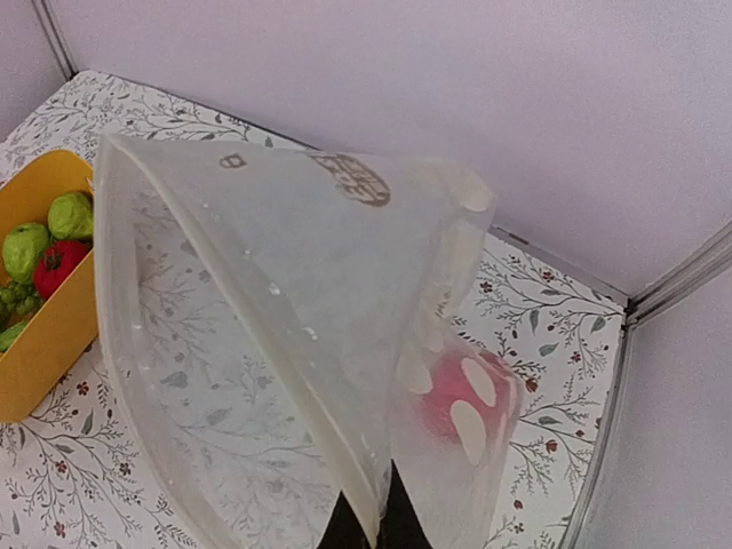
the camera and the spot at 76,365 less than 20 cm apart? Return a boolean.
false

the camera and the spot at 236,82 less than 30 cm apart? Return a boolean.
false

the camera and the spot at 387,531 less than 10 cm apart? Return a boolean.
true

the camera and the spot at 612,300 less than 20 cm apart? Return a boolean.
false

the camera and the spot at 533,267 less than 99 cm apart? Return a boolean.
true

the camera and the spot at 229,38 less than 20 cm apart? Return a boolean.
false

